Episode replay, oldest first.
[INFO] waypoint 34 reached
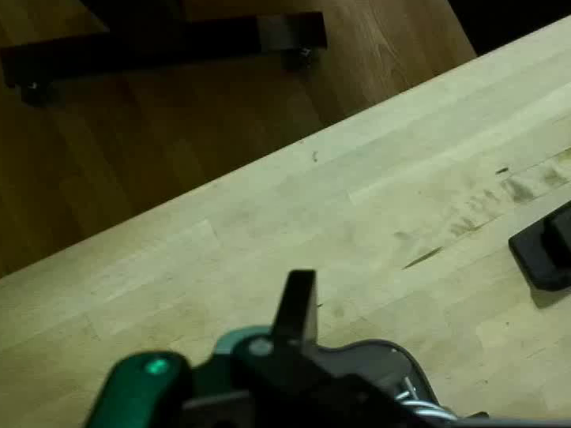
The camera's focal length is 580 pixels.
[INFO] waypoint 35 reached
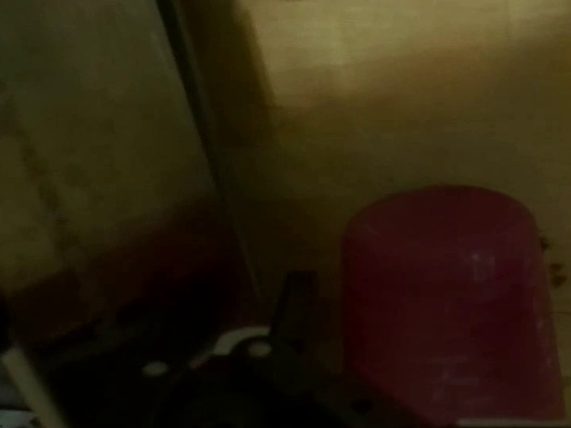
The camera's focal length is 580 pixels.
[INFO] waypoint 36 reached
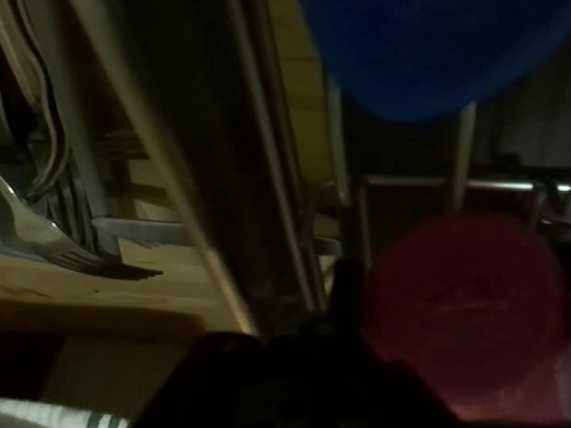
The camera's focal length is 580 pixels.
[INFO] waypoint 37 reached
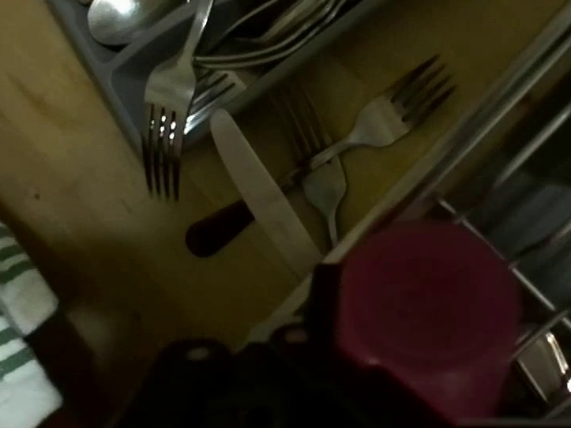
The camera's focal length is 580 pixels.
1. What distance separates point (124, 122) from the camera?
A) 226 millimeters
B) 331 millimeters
B) 331 millimeters
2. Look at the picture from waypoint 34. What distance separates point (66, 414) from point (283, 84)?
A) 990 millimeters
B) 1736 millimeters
A) 990 millimeters
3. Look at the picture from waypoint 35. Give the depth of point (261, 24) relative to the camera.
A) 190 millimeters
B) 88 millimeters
A) 190 millimeters
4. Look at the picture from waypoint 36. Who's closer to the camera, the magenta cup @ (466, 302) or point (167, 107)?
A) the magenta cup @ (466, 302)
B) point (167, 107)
B) point (167, 107)
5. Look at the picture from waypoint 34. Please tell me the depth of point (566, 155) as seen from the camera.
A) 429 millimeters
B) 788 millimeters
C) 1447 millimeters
A) 429 millimeters
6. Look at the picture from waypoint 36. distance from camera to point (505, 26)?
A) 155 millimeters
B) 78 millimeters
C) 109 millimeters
C) 109 millimeters
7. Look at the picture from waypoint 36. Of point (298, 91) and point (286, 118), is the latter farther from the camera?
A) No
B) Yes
A) No
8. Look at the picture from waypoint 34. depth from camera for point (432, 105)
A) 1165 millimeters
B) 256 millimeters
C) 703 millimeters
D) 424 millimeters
D) 424 millimeters
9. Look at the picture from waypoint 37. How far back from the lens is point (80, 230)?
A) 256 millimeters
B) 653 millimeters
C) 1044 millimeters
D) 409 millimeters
D) 409 millimeters
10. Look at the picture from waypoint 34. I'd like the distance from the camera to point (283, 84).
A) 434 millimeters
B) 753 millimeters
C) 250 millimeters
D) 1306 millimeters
D) 1306 millimeters
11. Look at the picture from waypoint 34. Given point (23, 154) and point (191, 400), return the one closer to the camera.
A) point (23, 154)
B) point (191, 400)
B) point (191, 400)
